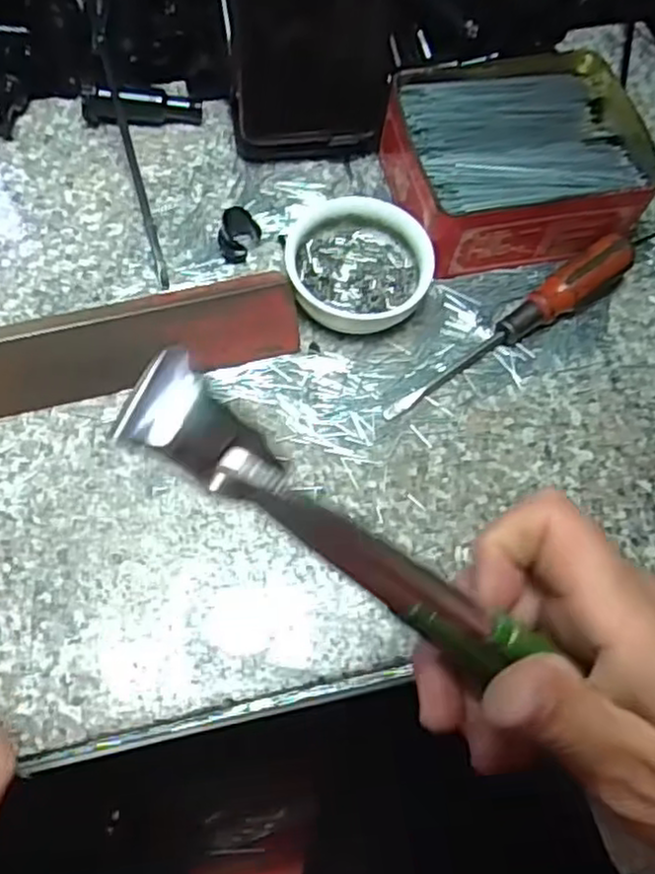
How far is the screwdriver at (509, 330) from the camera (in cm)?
36.5
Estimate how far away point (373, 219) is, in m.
0.359
